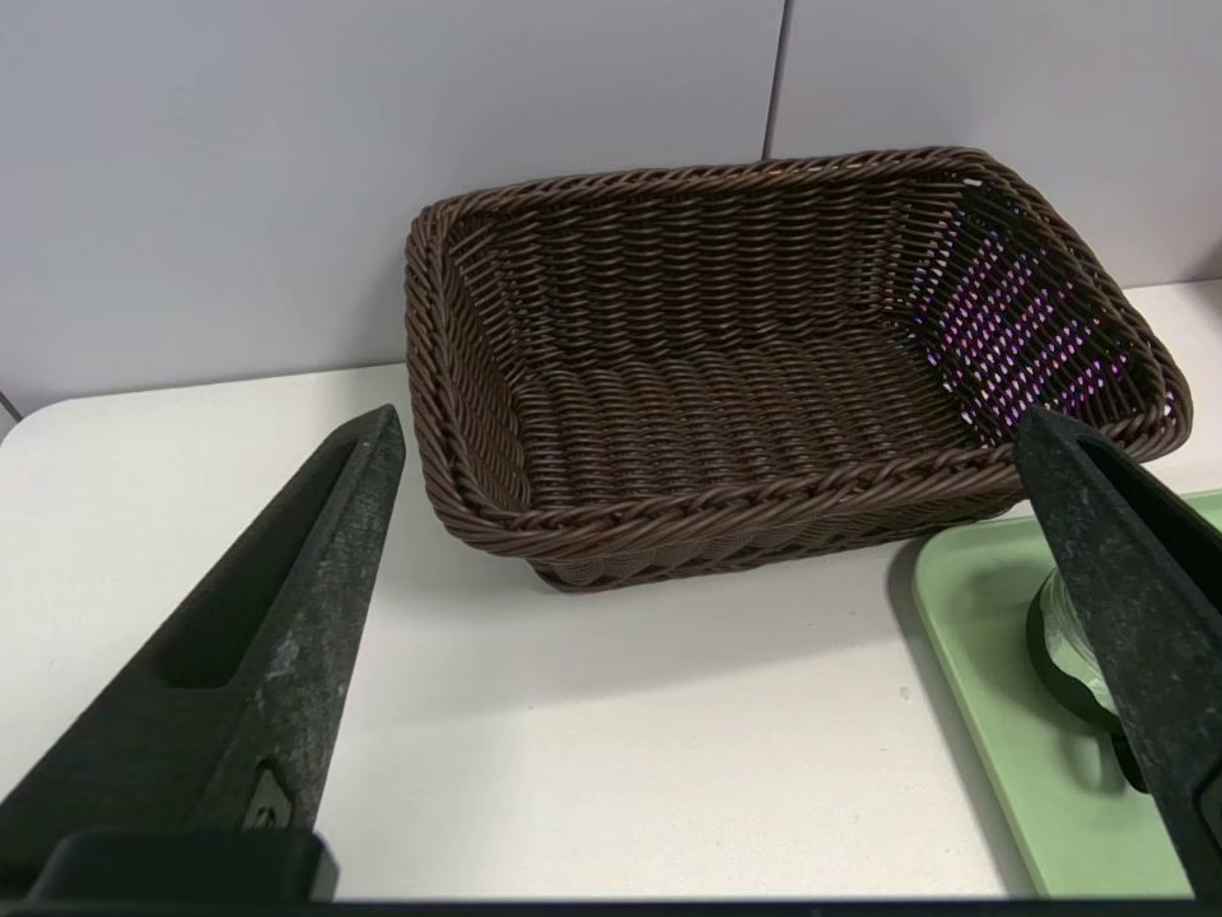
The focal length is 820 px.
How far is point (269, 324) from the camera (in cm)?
42.4
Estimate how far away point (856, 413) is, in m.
0.428
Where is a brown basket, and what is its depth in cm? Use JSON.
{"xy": [741, 348], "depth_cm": 45.6}
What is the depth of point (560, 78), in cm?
35.5
